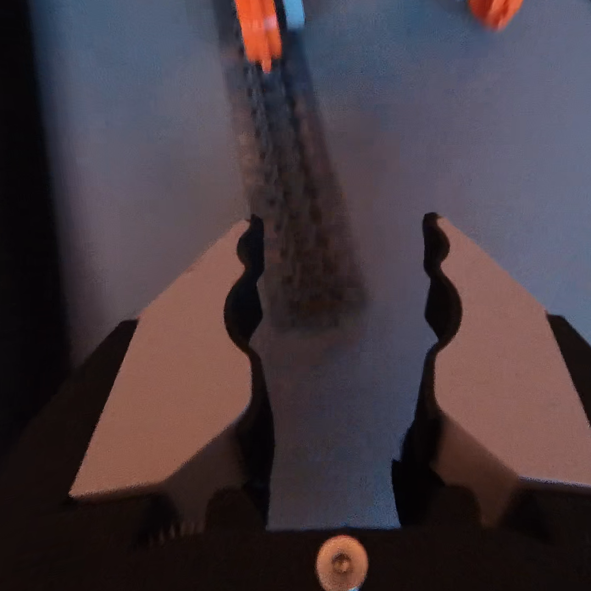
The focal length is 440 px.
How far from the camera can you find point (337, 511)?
164 millimetres

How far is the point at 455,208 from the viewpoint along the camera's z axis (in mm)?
182

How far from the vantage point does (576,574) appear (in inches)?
1.92

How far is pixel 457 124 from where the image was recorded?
0.628ft

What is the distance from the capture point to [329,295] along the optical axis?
182 mm

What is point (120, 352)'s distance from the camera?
0.090 meters

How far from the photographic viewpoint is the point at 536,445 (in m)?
0.065

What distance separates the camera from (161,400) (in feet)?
0.263
